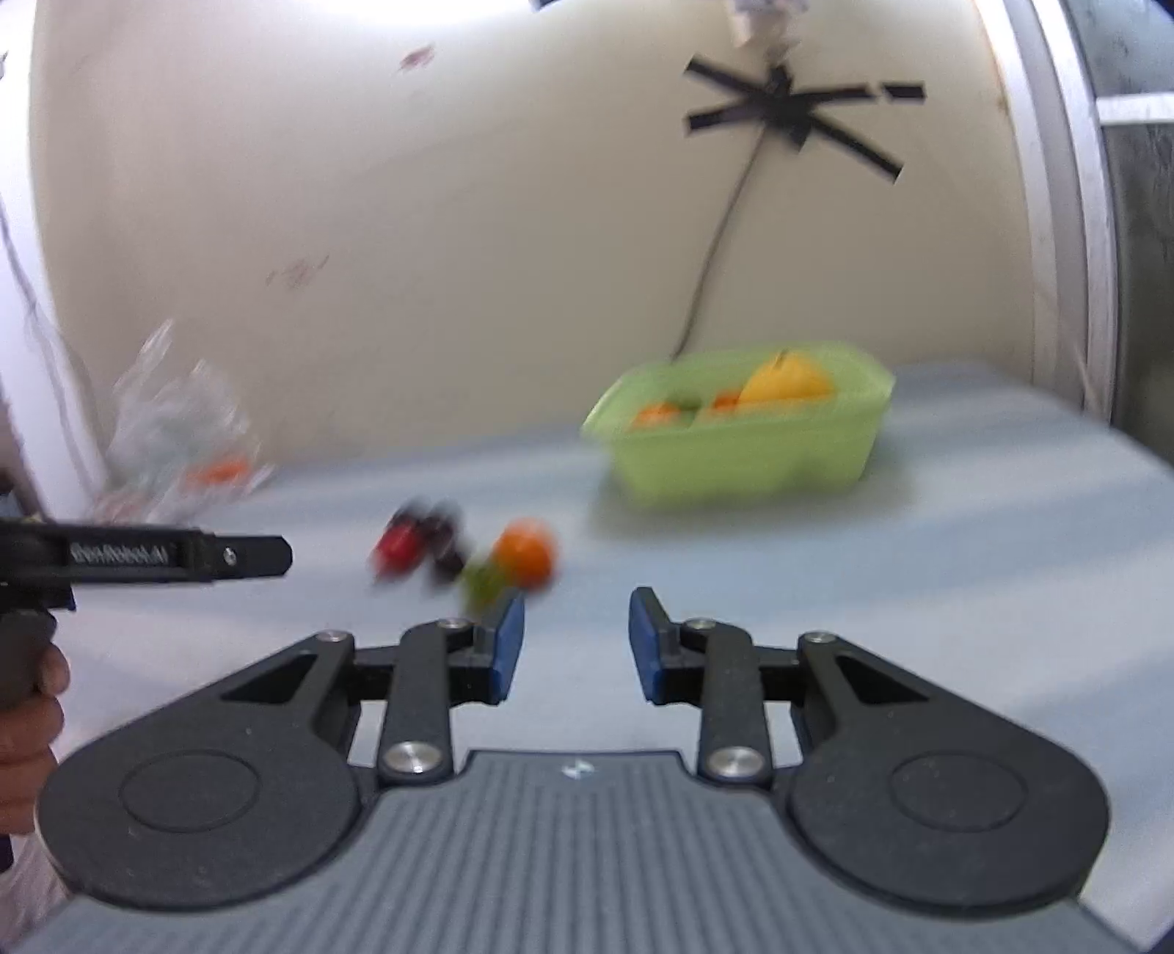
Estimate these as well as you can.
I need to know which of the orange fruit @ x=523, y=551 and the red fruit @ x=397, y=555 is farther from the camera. The red fruit, I'd say.
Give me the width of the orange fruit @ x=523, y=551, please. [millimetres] Close to 31 millimetres.
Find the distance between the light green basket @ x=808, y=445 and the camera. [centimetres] Around 25.7 centimetres.
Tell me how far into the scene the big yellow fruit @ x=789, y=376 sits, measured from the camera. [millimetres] Somewhere near 305 millimetres.
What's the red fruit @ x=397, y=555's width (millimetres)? Maybe 29 millimetres.
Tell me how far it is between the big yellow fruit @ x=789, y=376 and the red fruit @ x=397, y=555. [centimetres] That's roughly 25.1 centimetres.
